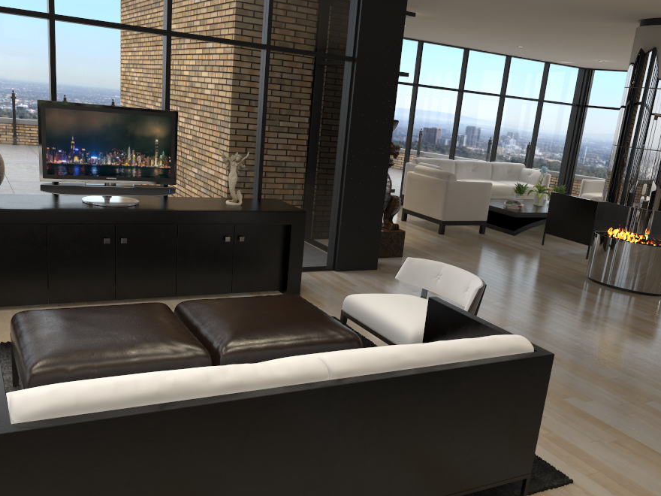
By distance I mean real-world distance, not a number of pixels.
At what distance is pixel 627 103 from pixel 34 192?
5720 mm

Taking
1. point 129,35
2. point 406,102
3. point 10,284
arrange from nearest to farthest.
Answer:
1. point 10,284
2. point 129,35
3. point 406,102

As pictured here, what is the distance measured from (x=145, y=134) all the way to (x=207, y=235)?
883 millimetres

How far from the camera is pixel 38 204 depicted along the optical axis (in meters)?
4.76

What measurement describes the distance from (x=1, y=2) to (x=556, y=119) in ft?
35.0

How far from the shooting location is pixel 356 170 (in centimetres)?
652

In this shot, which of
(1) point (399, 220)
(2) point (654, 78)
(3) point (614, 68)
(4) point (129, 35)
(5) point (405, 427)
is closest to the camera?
(5) point (405, 427)

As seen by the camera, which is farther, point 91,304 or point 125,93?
point 125,93

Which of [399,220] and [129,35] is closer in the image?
[129,35]

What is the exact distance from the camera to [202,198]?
574 centimetres

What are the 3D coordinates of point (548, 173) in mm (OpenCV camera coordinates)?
(4408, -1504, 13393)

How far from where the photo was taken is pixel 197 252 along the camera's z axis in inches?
209

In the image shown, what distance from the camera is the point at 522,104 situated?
12.6 metres

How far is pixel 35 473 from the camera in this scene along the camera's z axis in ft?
5.79

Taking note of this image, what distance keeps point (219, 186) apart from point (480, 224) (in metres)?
4.75

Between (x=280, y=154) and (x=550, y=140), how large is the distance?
8.58 metres

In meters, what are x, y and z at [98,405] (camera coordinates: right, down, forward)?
(-0.65, 0.44, 1.86)

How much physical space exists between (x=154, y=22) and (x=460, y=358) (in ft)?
13.6

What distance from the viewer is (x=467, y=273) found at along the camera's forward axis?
426cm

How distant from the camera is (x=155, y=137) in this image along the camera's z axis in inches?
204

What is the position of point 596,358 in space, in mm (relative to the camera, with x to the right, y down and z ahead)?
(1987, 825, 4840)

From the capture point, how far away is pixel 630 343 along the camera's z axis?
528cm

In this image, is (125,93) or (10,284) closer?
(10,284)
